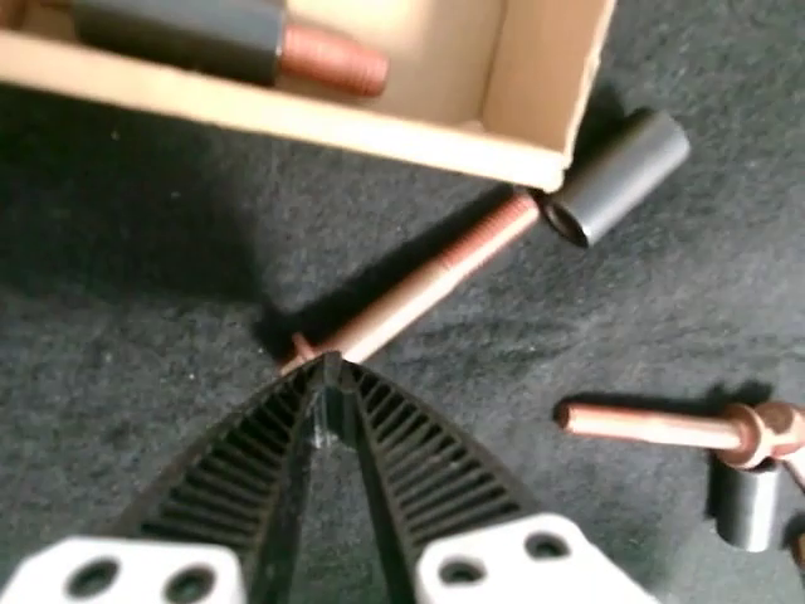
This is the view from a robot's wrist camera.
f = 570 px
Which direction, right or left, would you tug the loose sleeve @ (619, 170) to get it nearer the middle of the image?
a. right b. left
-> b
Which object has less sideways clearance from the picture's right border, the loose sleeve @ (619, 170) or the copper bolt @ (421, 283)?
a. the loose sleeve b. the copper bolt
-> a
